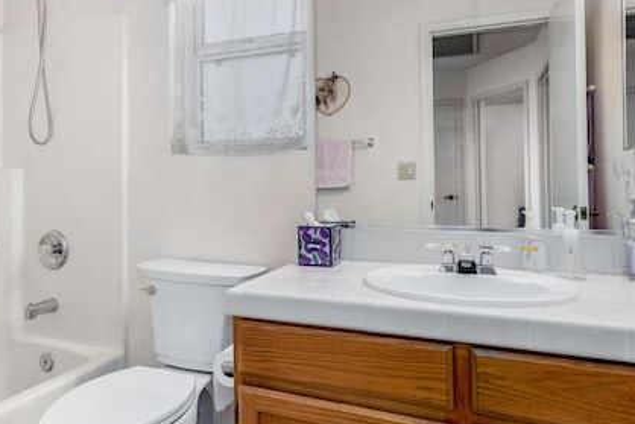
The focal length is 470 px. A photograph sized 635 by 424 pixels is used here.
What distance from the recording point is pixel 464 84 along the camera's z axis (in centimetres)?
154

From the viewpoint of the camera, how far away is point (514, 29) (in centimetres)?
150

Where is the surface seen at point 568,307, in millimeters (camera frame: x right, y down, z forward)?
(521, 198, 1050)

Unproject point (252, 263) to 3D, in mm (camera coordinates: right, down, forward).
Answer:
(-253, 197, 1791)

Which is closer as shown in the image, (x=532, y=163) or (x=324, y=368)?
(x=324, y=368)

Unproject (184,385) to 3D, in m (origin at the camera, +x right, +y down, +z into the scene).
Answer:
(-0.43, 0.56, 1.50)

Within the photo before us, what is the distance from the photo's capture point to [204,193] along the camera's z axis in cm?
185

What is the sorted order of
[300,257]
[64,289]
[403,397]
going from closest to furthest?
[403,397] → [300,257] → [64,289]

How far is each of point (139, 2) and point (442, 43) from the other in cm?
127

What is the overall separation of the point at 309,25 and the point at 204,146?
2.00ft

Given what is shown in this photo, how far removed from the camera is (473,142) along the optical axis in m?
1.54

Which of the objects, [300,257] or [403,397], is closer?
[403,397]

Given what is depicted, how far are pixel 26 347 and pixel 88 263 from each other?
0.49 meters

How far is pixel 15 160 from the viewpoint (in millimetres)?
2135

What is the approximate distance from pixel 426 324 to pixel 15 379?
195cm

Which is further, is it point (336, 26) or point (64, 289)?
point (64, 289)

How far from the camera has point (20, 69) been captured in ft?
6.93

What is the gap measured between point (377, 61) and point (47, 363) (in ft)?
6.10

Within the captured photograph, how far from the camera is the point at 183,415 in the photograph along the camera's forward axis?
54.5 inches

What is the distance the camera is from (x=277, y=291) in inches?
46.5

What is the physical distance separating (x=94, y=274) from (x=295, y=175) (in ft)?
3.39

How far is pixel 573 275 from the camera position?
4.57 feet

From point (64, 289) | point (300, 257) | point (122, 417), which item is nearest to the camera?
point (122, 417)
